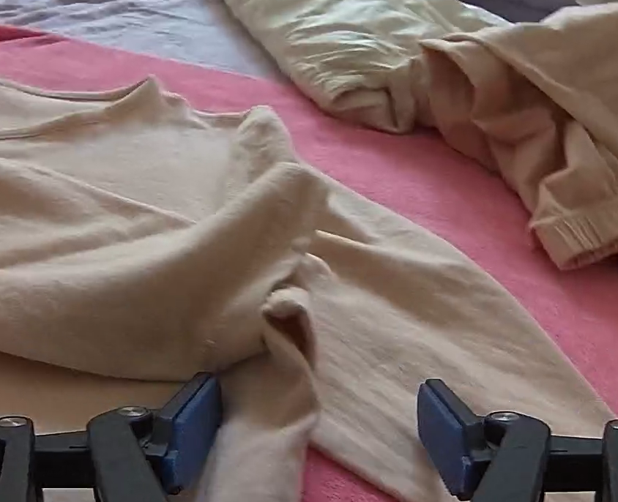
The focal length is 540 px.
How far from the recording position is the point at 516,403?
0.178m

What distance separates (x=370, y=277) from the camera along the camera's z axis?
0.733ft

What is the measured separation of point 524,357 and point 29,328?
0.173m

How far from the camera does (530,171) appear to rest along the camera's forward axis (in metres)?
0.345

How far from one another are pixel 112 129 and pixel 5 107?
73 mm

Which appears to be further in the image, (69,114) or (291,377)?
(69,114)

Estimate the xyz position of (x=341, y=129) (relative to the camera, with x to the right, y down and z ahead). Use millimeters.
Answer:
(23, -84, 376)

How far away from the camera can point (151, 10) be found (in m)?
0.527

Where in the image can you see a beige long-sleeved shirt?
(3, 212)

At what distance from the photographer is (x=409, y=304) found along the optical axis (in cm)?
21.7

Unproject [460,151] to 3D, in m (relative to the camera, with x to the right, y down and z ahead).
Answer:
(0.114, -0.076, 0.398)

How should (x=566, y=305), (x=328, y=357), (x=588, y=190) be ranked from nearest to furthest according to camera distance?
1. (x=328, y=357)
2. (x=566, y=305)
3. (x=588, y=190)

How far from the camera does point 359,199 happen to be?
0.279 metres

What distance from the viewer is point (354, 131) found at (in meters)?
0.380

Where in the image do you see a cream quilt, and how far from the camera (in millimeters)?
(332,15), 462 millimeters

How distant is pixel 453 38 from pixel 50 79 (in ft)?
0.970

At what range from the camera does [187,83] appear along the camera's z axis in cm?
37.6

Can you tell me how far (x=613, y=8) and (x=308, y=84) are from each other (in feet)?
0.834

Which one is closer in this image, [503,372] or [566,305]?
[503,372]
